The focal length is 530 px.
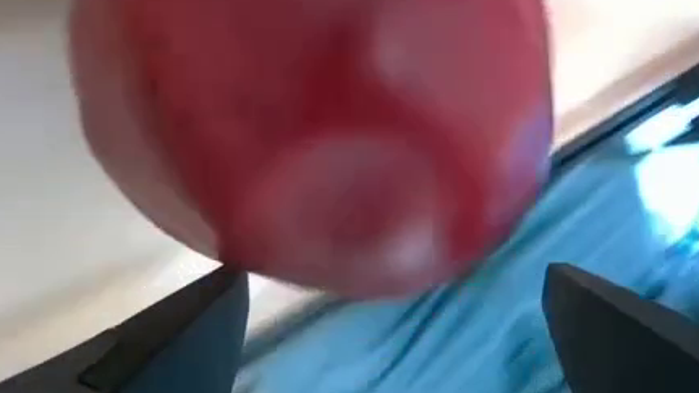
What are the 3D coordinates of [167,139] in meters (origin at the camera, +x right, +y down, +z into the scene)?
(-0.026, -0.008, 0.074)

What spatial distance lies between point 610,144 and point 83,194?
0.232 meters

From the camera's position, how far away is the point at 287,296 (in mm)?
196

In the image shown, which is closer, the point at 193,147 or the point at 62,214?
the point at 193,147

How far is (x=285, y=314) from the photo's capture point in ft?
0.662

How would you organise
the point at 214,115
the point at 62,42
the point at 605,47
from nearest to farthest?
the point at 214,115 → the point at 62,42 → the point at 605,47

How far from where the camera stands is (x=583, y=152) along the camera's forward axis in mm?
251

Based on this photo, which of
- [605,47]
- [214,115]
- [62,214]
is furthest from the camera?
[605,47]

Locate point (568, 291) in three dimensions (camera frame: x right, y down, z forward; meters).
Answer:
(0.040, 0.018, 0.096)

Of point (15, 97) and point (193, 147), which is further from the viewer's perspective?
point (15, 97)

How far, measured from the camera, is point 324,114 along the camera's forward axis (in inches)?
2.85

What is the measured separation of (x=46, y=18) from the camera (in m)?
0.107

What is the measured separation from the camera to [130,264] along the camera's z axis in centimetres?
15.5

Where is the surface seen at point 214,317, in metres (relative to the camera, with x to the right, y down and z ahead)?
(-0.022, 0.019, 0.084)

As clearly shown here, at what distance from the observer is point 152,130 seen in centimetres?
7.4

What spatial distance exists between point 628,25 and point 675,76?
7.1 cm

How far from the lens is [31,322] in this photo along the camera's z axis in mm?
148

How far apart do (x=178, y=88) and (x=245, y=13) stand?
0.013 metres

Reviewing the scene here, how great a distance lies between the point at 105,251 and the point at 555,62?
17.4 cm

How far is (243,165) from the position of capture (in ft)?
0.242

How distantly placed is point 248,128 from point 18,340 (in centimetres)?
12.3

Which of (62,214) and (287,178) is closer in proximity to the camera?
(287,178)
